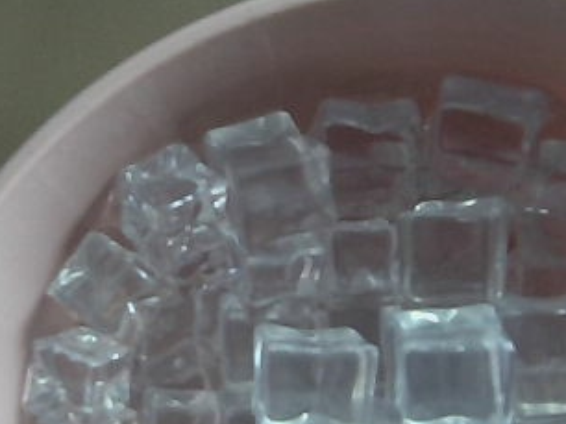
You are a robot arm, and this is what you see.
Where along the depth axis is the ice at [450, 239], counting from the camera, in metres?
0.189 metres
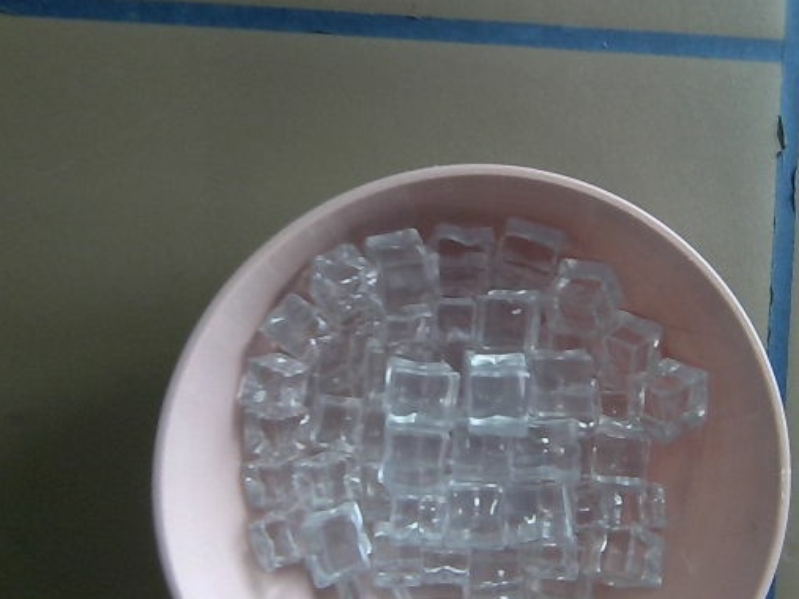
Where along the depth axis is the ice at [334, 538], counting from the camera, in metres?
0.272 metres
